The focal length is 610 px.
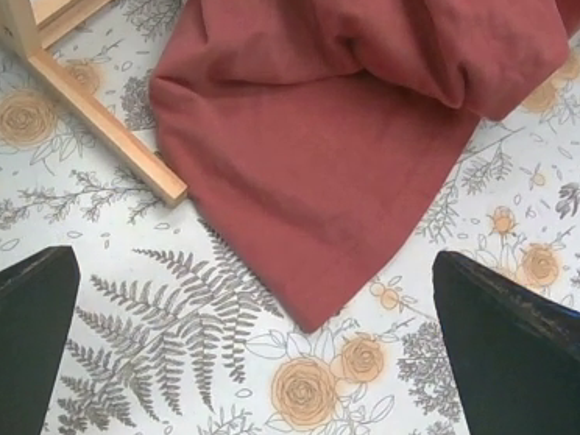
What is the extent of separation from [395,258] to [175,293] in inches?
5.62

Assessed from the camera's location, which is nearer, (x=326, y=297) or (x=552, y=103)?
(x=326, y=297)

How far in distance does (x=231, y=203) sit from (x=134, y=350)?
0.336 feet

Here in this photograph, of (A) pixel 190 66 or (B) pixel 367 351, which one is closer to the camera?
(A) pixel 190 66

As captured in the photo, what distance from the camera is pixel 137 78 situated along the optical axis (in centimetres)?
39.2

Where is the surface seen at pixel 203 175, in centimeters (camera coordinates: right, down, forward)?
(-5.3, -2.6, 37.0)

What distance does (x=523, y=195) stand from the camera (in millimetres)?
440

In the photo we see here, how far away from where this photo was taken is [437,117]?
1.403 feet

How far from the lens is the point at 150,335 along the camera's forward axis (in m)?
0.349

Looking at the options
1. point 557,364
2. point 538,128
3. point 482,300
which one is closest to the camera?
point 557,364

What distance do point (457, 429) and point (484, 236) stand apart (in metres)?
0.127

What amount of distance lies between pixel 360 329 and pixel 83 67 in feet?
0.794

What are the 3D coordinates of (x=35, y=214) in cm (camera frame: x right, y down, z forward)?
(-15.0, -0.2, 35.2)

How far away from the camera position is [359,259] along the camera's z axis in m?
0.387

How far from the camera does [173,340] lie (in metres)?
0.351

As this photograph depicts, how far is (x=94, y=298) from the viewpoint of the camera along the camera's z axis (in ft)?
1.136

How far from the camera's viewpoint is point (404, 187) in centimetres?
41.1

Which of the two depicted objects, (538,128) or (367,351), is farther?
(538,128)

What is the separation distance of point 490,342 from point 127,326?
26.6 centimetres

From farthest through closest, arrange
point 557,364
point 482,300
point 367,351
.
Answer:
point 367,351, point 482,300, point 557,364

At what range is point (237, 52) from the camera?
14.15 inches

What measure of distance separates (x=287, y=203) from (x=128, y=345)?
0.412 feet

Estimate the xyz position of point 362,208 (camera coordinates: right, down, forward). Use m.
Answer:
(0.046, -0.006, 0.396)
